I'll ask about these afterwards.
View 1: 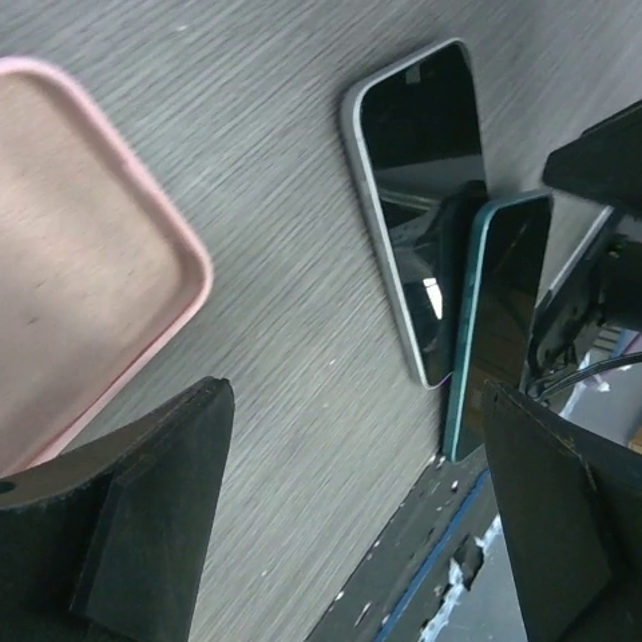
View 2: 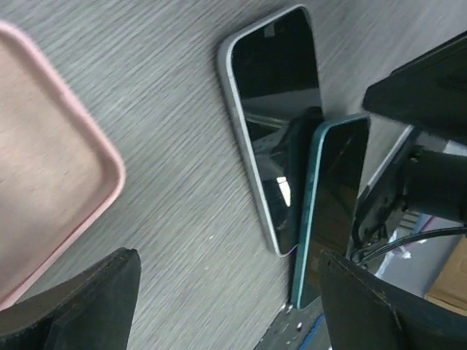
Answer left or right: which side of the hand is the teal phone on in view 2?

Right

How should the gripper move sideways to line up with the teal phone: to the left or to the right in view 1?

Right

